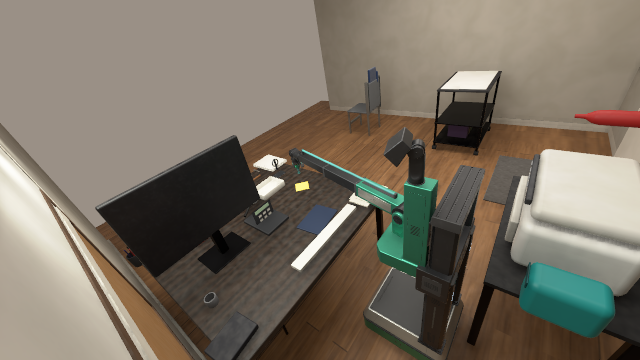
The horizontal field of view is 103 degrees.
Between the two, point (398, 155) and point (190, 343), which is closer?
point (398, 155)

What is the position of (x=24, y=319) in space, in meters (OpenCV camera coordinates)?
(-0.226, 0.107, 0.194)

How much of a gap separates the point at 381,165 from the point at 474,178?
2618 mm

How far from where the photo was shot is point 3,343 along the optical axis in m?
0.155

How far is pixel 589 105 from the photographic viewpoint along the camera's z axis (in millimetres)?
3455

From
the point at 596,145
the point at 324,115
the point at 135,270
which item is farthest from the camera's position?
the point at 324,115

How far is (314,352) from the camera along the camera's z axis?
1.851m

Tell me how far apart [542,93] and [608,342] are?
338.1cm

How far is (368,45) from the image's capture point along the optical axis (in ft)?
15.888

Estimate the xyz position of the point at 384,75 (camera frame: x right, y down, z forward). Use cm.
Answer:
(125.7, -203.7, 496.3)

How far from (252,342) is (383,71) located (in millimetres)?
4941

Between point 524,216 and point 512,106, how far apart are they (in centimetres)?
356.0

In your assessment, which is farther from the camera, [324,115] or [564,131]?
[324,115]

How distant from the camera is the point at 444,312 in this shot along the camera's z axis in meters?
1.281

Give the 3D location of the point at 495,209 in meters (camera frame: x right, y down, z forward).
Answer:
(1.849, 0.311, 2.682)

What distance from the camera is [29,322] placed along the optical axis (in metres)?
0.197

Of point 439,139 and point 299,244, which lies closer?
point 299,244

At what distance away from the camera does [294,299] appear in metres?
1.403

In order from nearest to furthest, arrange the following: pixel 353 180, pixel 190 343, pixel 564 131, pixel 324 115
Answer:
pixel 353 180 < pixel 190 343 < pixel 564 131 < pixel 324 115

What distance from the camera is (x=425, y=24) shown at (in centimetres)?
410.6

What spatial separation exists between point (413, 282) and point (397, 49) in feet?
13.619

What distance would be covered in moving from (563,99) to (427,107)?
1.865 metres

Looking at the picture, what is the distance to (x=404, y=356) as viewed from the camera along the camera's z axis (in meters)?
1.736
